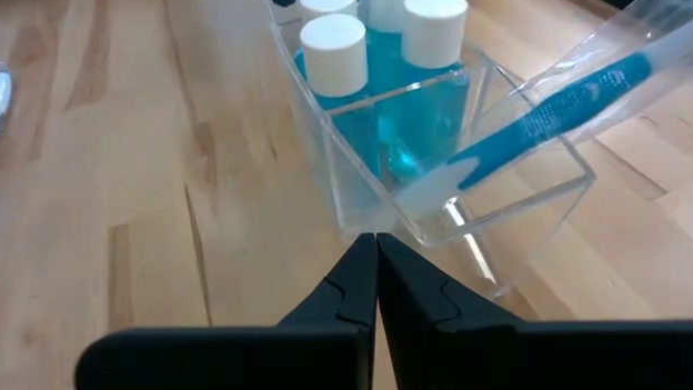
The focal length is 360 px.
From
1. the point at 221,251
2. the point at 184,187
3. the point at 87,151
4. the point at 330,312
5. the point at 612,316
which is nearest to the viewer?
the point at 330,312

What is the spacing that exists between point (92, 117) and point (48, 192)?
0.235ft

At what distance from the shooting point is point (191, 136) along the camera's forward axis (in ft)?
0.81

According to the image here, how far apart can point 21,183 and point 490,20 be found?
36.8 cm

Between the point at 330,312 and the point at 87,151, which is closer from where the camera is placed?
the point at 330,312

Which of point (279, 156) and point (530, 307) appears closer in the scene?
point (530, 307)

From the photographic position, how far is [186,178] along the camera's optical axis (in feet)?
0.73

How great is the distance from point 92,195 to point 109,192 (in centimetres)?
1.0

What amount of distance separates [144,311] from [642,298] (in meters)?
0.23

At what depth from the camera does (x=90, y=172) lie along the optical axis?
0.23m

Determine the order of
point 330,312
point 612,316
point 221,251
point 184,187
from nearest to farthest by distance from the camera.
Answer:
point 330,312, point 612,316, point 221,251, point 184,187

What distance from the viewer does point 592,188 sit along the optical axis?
0.19m

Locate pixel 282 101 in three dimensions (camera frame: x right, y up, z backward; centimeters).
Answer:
(-4.6, 6.8, -26.2)

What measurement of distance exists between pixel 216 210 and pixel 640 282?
0.21 meters

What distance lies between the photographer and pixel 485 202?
0.19m

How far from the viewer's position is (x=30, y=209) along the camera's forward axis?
0.22m

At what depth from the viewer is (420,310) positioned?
0.217 ft

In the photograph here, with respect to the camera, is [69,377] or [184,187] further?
[184,187]

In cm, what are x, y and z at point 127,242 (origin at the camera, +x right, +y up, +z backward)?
(-12.1, -2.6, -19.9)

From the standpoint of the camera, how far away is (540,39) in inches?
10.92

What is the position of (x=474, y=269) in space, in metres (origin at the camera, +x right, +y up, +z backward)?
(0.061, -0.036, -0.173)

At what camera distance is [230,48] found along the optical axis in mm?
314

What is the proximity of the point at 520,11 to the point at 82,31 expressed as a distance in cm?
41.5
